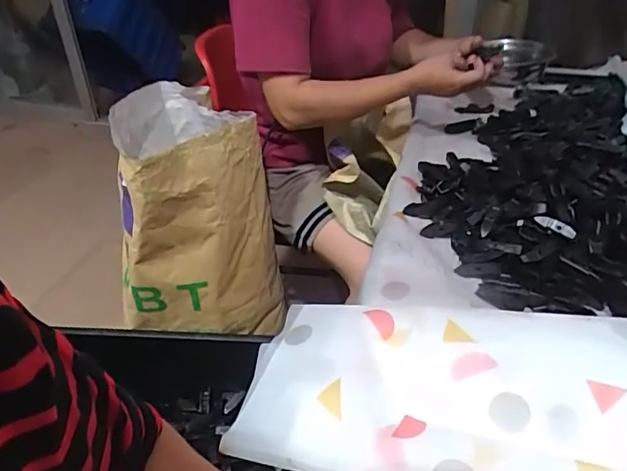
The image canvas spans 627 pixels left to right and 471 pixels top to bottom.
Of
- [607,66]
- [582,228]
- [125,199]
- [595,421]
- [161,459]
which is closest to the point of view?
[161,459]

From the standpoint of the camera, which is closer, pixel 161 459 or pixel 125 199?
pixel 161 459

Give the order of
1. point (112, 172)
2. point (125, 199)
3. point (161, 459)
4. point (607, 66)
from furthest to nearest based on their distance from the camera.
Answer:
point (112, 172) > point (607, 66) > point (125, 199) > point (161, 459)

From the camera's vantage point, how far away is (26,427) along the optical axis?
8.48 inches

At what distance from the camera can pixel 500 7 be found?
4.940 feet

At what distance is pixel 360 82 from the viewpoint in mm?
786

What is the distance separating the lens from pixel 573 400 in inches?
15.60

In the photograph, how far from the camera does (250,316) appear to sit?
3.015ft

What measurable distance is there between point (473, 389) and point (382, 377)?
0.246 ft

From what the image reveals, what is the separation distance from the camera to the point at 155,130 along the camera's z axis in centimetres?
104.6

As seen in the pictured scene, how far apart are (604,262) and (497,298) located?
12.2cm

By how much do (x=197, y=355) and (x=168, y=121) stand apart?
1.533 ft

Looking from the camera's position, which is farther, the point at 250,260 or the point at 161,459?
the point at 250,260

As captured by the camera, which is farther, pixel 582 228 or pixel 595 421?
pixel 582 228

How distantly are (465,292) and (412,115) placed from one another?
438mm

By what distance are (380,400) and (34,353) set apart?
0.900 feet

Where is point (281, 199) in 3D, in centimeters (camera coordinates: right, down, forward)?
(-6.2, -6.9, 98.3)

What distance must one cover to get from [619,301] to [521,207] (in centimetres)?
14.6

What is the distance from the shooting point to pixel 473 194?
26.04 inches

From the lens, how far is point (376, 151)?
965 mm

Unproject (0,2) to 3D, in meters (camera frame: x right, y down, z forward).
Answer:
(-1.399, -1.041, 2.262)

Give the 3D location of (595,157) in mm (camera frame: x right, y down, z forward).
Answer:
(345, -96, 618)

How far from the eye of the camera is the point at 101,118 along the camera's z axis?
209.6 cm
